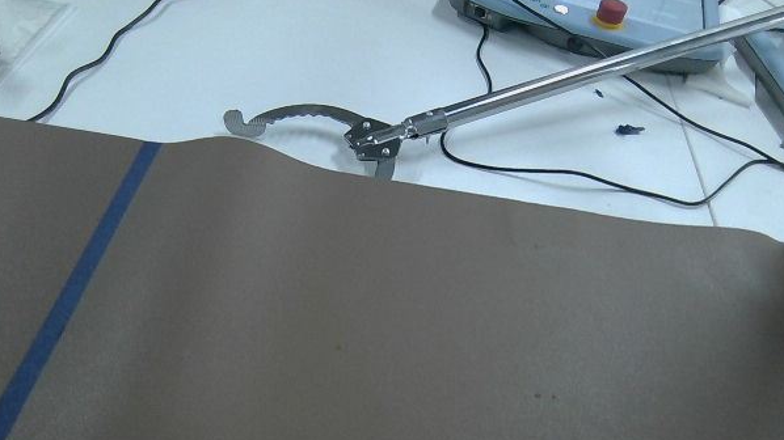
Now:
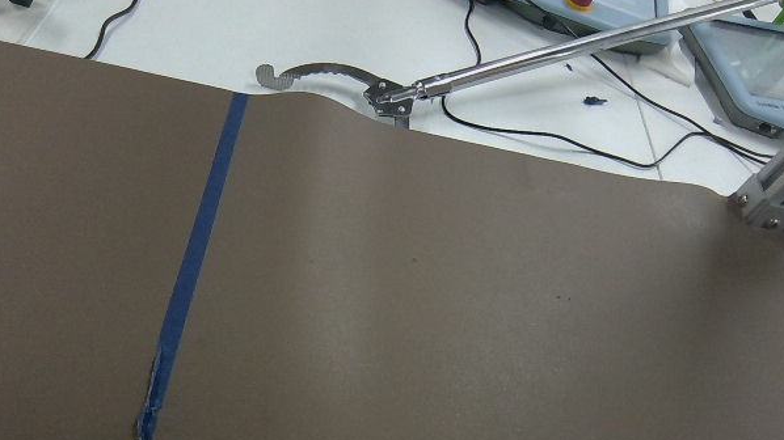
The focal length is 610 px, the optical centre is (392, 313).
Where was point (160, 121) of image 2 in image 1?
[44, 181]
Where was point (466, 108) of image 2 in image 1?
[469, 145]
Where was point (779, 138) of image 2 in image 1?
out of view
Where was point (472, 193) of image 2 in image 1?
[432, 253]
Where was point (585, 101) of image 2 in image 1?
[617, 131]
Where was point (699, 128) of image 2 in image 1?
[762, 156]
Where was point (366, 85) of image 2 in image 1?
[348, 126]
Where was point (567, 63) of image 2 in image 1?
[595, 88]
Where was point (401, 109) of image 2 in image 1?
[386, 151]
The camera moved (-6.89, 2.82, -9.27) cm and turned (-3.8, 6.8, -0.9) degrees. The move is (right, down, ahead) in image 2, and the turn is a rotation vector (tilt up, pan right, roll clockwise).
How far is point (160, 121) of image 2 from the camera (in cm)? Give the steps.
In image 1: (44, 181)
Lens distortion: small
Without the rotation = (44, 181) rotated by (3.8, -6.8, 0.9) degrees = (-64, 119)
Shift in x = -64 − 160 = -224 px
Pixels from centre = -64 − 392 = -456 px
Depth = (focal length × move right − pixels from centre × move ahead) / shift = (610 × (-6.89) − (-456) × (-9.27)) / (-224) = (-4202.9 − 4227.12) / (-224) = -8430.02 / (-224) = 37.6 cm
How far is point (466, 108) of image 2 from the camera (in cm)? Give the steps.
In image 1: (469, 145)
Lens distortion: small
Without the rotation = (469, 145) rotated by (3.8, -6.8, 0.9) degrees = (400, 103)
Shift in x = 400 − 466 = -66 px
Pixels from centre = 400 − 392 = 8 px
Depth = (focal length × move right − pixels from centre × move ahead) / shift = (610 × (-6.89) − 8 × (-9.27)) / (-66) = (-4202.9 − (-74.16)) / (-66) = -4128.74 / (-66) = 62.6 cm
